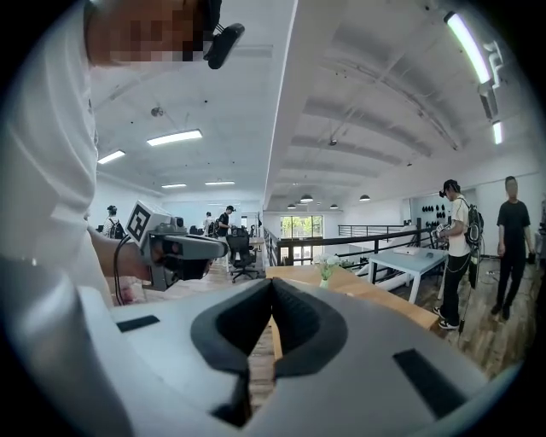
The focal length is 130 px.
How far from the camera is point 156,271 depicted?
0.581ft

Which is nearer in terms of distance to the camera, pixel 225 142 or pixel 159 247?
pixel 159 247

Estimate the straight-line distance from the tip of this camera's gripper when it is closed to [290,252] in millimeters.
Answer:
1505

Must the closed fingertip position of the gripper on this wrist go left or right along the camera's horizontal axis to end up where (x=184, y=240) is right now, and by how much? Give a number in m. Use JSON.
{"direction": "left", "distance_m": 0.136}

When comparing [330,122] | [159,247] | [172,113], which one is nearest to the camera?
[159,247]

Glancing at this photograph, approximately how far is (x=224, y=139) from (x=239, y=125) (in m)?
0.768

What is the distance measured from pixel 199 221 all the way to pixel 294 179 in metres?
4.969

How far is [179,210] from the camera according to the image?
5563 millimetres

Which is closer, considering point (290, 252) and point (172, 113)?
point (290, 252)

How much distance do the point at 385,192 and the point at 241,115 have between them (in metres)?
6.729

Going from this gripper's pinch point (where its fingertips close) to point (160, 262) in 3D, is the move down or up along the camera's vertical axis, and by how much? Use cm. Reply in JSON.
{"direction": "down", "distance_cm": 3.0}

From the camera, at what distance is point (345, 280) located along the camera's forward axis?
3.016 ft

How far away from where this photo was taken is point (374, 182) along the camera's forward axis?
5.499 m

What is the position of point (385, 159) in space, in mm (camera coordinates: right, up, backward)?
(4371, 2233, -3804)

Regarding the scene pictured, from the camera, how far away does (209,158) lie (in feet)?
14.242

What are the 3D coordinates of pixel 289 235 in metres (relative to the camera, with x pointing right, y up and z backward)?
(0.899, -1.001, -6.621)

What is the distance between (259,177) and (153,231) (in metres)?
6.139

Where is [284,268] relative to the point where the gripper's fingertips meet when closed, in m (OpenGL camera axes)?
(0.136, -0.495, -1.202)

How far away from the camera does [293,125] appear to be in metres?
1.078

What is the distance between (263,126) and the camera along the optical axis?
9.513 feet

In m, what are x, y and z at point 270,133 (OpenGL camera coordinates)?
(-0.040, 2.282, -3.181)

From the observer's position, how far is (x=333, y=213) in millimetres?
6994

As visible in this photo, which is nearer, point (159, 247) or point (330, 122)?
point (159, 247)

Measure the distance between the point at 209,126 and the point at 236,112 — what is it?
2.942ft

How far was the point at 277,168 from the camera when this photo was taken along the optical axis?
209.3cm

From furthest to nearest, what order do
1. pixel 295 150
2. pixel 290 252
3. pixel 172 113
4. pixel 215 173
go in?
pixel 215 173 > pixel 295 150 > pixel 172 113 > pixel 290 252

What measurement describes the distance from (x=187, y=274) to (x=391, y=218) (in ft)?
23.965
